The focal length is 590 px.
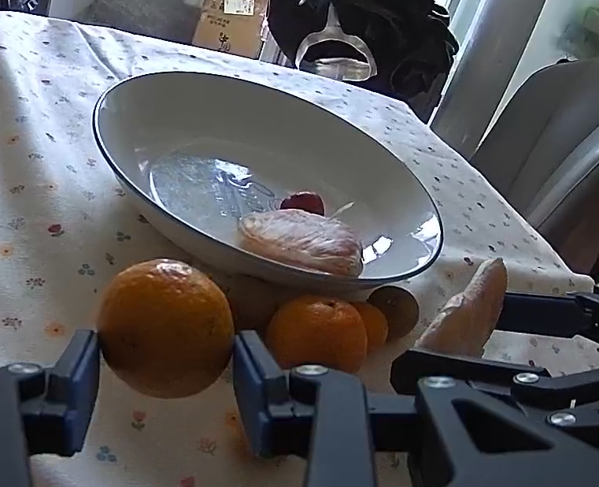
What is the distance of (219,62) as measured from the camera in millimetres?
533

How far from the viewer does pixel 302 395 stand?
0.105 metres

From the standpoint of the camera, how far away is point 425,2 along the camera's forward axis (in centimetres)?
124.3

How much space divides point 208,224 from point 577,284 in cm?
29.3

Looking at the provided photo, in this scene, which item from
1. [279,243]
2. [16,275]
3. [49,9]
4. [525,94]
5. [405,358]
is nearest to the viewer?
[405,358]

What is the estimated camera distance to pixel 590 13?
125.0 centimetres

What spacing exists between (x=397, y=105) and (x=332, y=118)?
0.262 metres

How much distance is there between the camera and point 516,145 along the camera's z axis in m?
1.284

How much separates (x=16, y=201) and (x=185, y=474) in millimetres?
158

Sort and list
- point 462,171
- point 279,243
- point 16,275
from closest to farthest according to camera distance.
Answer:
point 16,275
point 279,243
point 462,171

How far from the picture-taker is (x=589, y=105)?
1.120m

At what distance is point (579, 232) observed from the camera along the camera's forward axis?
127.0 centimetres

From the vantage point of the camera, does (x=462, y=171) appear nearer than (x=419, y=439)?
No

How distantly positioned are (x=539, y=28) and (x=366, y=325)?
1.279 meters

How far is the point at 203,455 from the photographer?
7.86 inches

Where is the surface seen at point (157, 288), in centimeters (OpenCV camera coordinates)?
(-3.5, 1.1, 14.1)

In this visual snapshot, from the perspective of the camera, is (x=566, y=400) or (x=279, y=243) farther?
(x=279, y=243)

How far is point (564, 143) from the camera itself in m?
1.141

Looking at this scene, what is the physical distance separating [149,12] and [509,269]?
264.3 centimetres

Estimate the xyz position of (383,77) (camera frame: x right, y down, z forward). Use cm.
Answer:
(19.6, -36.0, 125.6)

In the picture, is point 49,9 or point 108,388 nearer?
point 108,388

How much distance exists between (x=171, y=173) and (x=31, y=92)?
0.117 m

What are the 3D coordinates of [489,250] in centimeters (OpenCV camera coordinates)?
(14.4, 0.7, 42.4)
